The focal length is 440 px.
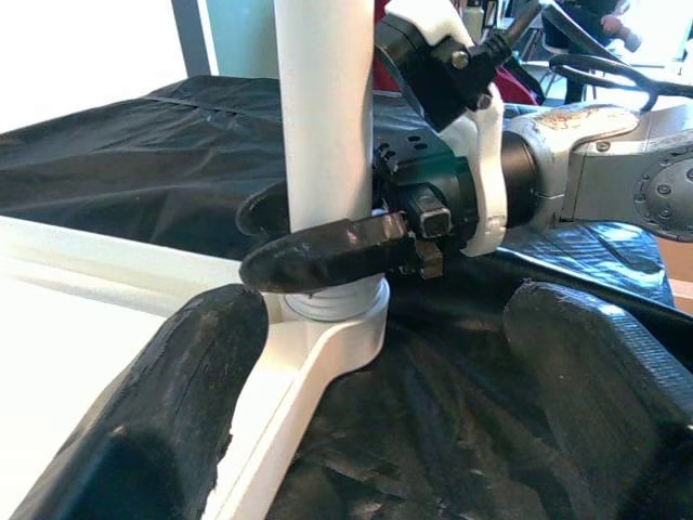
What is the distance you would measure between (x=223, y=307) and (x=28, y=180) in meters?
0.456

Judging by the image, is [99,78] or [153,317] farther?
[99,78]

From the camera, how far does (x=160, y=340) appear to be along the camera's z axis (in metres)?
0.071

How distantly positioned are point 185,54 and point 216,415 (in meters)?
0.823

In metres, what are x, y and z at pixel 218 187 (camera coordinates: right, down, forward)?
(-0.096, -0.053, 0.319)

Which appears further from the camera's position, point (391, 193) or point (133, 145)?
point (133, 145)

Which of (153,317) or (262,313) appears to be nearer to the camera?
(262,313)

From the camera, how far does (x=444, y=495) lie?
0.538 feet

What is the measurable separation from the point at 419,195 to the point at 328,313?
66mm

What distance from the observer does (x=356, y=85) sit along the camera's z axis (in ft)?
0.550

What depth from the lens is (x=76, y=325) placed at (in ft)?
0.775

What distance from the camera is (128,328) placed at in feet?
0.766

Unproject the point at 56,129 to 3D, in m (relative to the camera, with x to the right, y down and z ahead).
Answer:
(-0.351, -0.158, 0.521)

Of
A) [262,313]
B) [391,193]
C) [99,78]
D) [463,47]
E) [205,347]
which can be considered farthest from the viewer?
[99,78]

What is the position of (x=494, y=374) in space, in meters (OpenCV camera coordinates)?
(0.068, 0.053, 0.207)

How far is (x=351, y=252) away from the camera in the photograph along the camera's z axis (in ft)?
0.566

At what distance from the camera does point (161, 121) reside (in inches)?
21.43

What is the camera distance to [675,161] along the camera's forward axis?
19.2cm

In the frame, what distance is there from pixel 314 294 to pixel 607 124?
15.7 centimetres

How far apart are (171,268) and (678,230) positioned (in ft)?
0.823

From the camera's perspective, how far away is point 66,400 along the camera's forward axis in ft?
0.641

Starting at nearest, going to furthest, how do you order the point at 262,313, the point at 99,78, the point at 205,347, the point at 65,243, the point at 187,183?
the point at 205,347
the point at 262,313
the point at 65,243
the point at 187,183
the point at 99,78

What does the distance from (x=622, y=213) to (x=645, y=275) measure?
0.284ft
